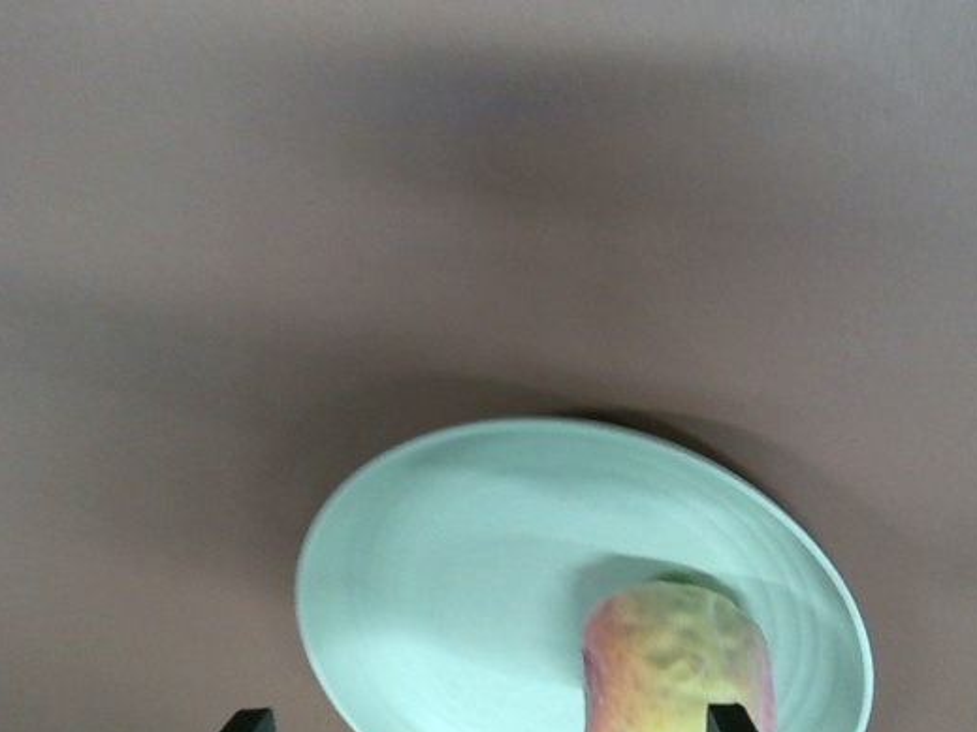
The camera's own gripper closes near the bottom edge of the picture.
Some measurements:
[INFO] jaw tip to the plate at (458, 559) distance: 13.1 cm
